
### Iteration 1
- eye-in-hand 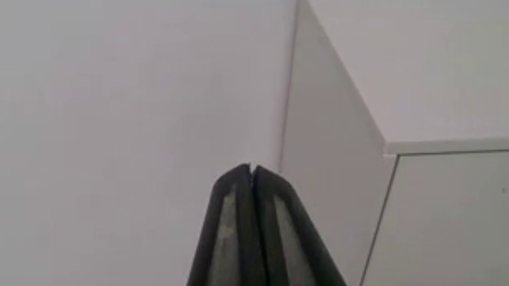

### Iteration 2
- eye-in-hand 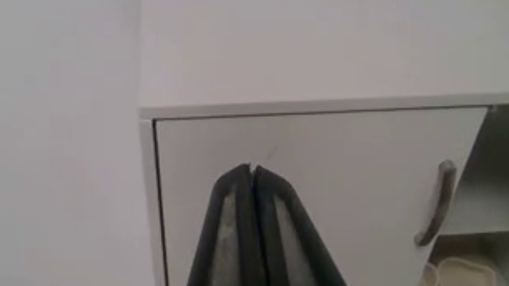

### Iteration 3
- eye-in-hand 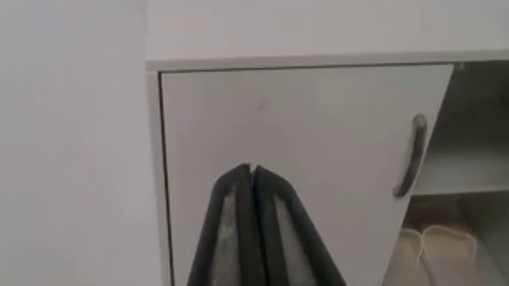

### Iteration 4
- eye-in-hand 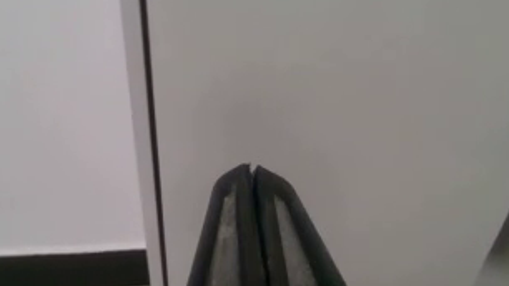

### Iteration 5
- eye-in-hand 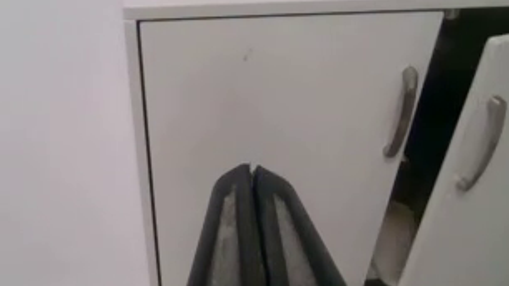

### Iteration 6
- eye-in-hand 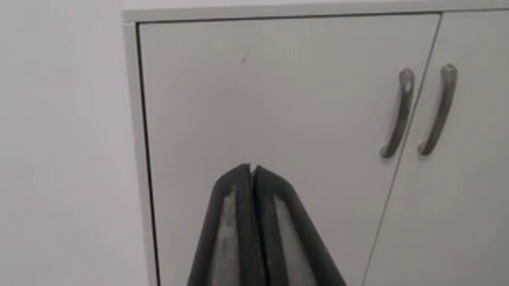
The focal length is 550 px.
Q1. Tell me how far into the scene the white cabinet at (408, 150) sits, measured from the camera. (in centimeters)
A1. 52.9

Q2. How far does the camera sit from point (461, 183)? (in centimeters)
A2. 56.8

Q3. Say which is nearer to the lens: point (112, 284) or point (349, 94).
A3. point (349, 94)

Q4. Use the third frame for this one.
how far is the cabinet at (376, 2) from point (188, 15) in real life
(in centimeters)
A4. 17.3

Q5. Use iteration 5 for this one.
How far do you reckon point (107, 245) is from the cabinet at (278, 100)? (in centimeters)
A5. 55.0

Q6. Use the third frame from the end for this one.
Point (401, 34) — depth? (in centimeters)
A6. 28.3

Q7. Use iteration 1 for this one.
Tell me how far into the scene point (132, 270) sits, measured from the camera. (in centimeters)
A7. 76.1

